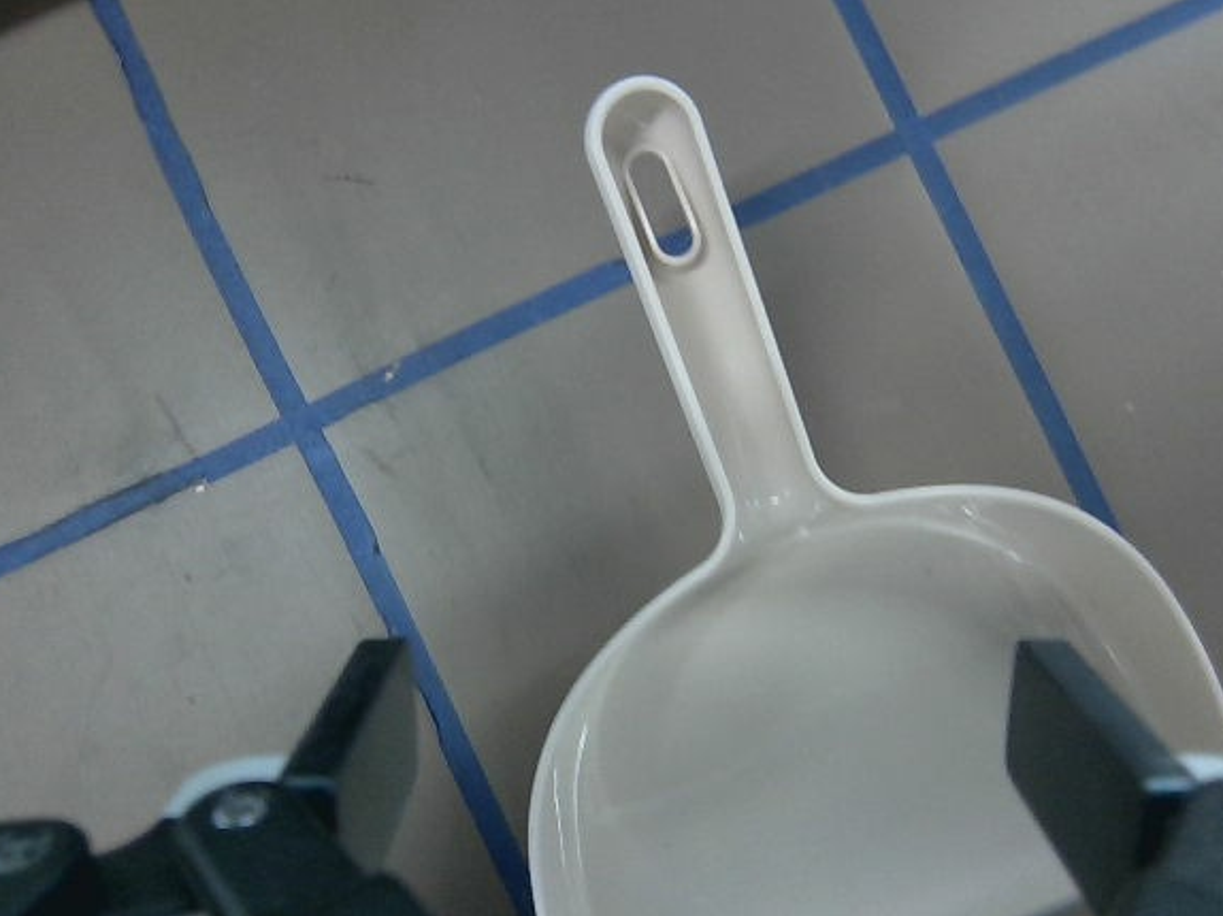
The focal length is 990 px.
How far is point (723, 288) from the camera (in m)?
0.349
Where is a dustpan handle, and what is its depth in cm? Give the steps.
Pixel: (693, 271)
Opposite edges: (625, 82), (781, 529)
Size in pixels = √((781 - 625)² + (529 - 82)²) = 473 px
Actual size ≈ 16.7 cm
Distance = focal length · actual size / size in pixels = 990 · 16.7 / 473 = 35.0 cm
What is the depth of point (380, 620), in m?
0.335
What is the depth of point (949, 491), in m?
0.335
